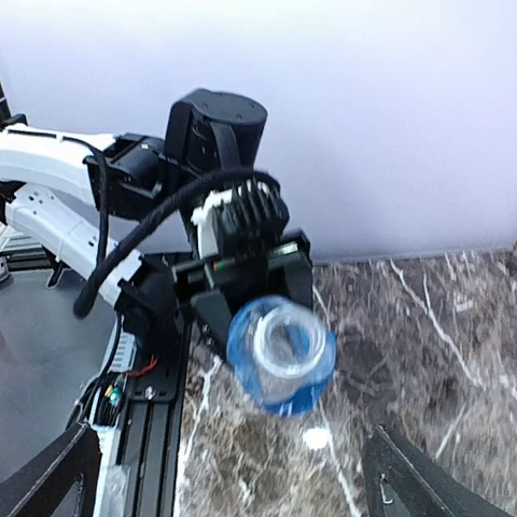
Measured only along the gripper's pointing direction, how far away from the fingertips is the bottle (centimetres)?
Answer:
6.6 centimetres
If you want to line up with the bottle, is it a left or a right move?
Answer:
right
